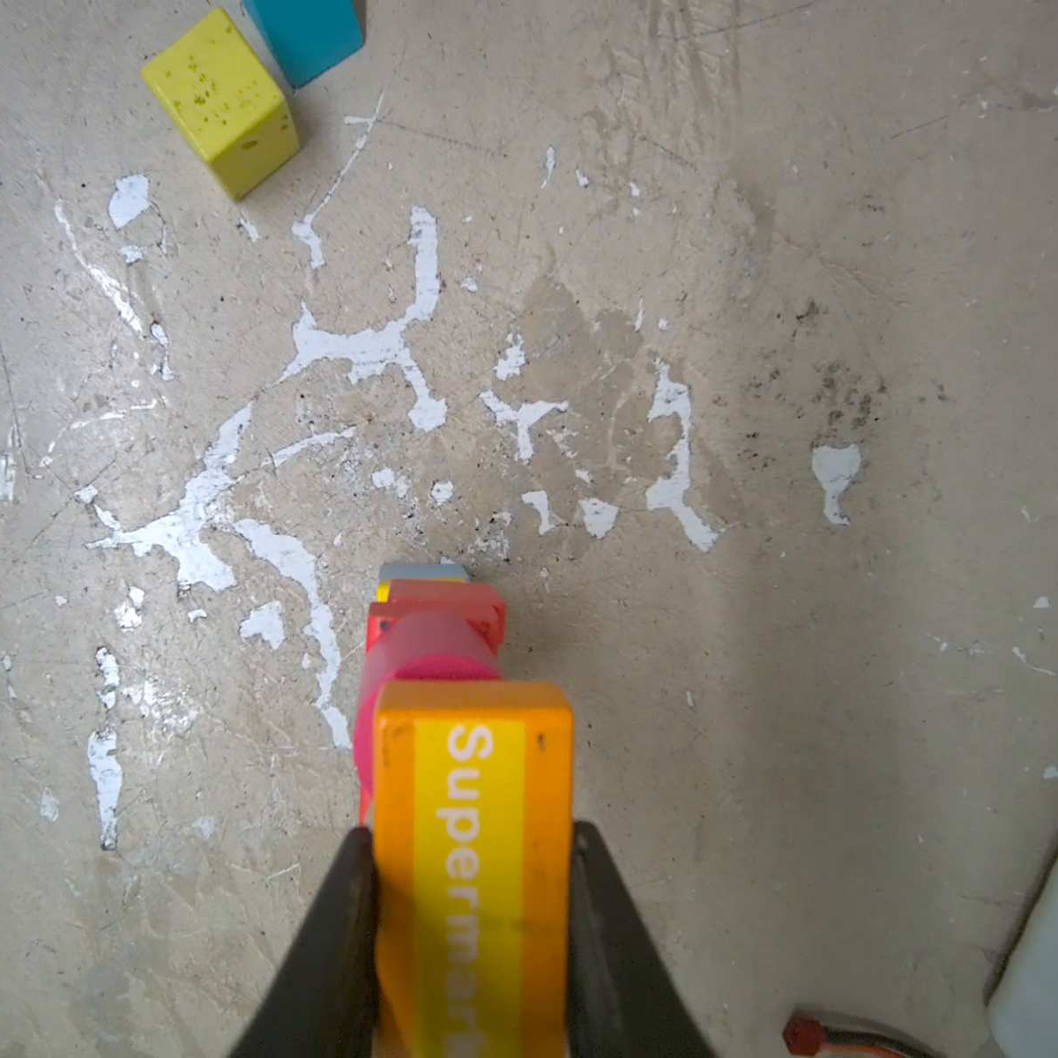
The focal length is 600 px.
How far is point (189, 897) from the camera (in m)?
0.220
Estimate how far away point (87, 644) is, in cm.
20.8
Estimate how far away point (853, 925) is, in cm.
25.4
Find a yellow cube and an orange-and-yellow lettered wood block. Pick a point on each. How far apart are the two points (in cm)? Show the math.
Yellow cube: at (212, 82), depth ≈ 17.2 cm
Orange-and-yellow lettered wood block: at (471, 743), depth ≈ 8.2 cm
Difference across the image ≈ 16.6 cm
Depth difference = 17.2 − 8.2 = 9.0 cm
Distance = √(difference across the image² + depth difference²) = √(16.6² + 9.0²) = 18.9 cm
